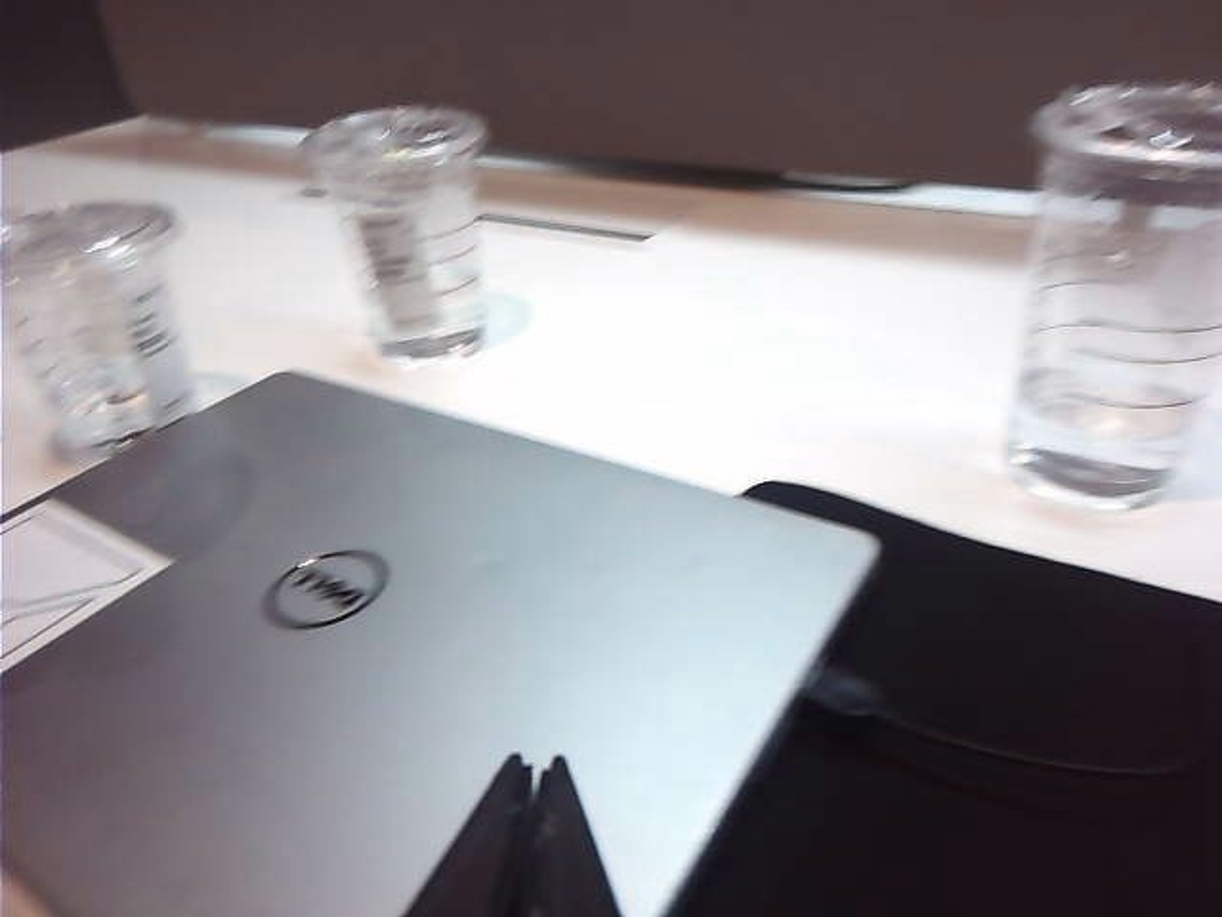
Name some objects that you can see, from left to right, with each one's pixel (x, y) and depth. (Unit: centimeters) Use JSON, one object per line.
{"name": "white paper", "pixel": [62, 566], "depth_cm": 33.1}
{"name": "silver Dell laptop", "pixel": [361, 606], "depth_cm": 29.9}
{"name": "black cable", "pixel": [841, 694], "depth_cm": 26.4}
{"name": "black mat", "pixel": [1116, 682], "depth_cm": 27.6}

